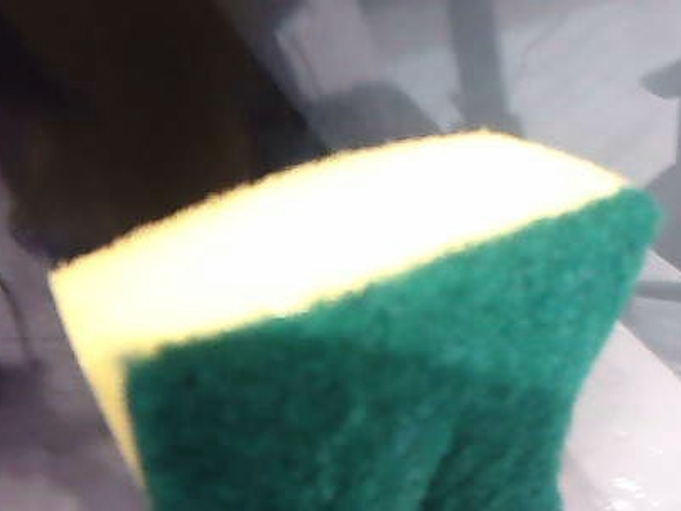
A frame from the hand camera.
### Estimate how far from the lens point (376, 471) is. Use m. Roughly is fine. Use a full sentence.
Along the camera's viewing axis, point (376, 471) is 0.08 m out.

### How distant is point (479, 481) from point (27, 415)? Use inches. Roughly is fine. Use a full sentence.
Taking depth into account, point (27, 415) and point (479, 481) are 32 in apart.

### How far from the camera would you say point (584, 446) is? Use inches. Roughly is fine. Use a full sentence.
Seen from the camera, point (584, 446) lies at a depth of 29 in.

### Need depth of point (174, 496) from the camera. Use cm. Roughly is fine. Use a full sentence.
The estimated depth of point (174, 496) from the camera is 8 cm.

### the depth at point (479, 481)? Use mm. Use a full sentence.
In this image, the depth of point (479, 481) is roughly 90 mm.

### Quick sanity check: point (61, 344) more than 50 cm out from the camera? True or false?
True.

